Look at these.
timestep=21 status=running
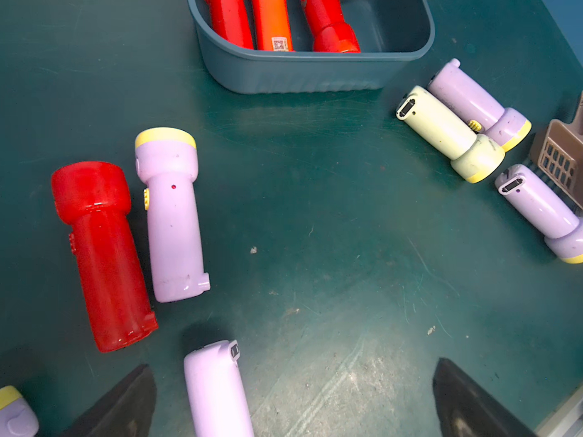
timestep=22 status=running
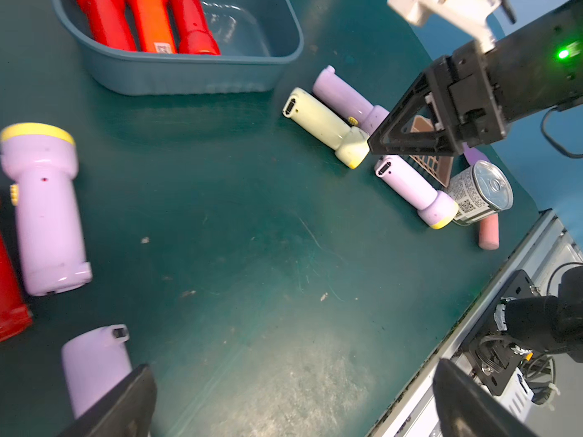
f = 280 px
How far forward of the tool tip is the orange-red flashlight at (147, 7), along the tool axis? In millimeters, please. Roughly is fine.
approximately 278 millimeters
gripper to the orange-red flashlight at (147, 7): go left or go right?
left
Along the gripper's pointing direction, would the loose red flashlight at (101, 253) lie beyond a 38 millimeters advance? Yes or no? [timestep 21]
yes
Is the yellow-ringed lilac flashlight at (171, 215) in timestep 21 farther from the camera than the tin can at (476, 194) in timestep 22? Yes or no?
no
